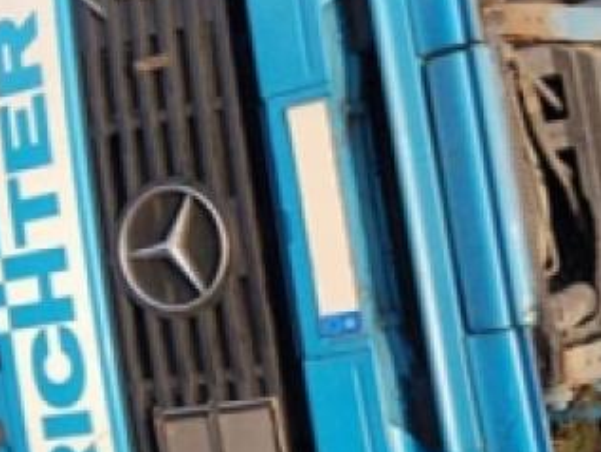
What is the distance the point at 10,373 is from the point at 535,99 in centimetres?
108

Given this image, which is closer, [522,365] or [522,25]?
[522,365]

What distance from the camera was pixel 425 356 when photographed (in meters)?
2.77

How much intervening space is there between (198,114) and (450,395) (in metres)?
0.66

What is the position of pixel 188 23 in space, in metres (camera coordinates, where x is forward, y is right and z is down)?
(2.96, -0.19, -0.35)

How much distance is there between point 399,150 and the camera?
2759mm

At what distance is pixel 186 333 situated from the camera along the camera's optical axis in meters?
2.94

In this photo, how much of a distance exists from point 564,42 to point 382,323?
2.72 ft

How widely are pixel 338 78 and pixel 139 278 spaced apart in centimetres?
49

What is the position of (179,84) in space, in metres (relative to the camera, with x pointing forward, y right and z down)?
(2.96, -0.21, -0.24)

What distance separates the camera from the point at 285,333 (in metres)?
2.91

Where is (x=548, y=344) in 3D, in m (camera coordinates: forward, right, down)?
(2.88, 0.42, 0.20)

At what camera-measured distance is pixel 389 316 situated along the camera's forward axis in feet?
9.24

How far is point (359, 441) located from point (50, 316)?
62 centimetres

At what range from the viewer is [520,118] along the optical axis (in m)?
3.09

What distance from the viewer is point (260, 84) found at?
2880 millimetres

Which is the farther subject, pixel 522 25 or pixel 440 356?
pixel 522 25

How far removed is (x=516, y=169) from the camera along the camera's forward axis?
2.81 meters

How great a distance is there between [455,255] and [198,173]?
0.49m

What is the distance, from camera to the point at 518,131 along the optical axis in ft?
10.0
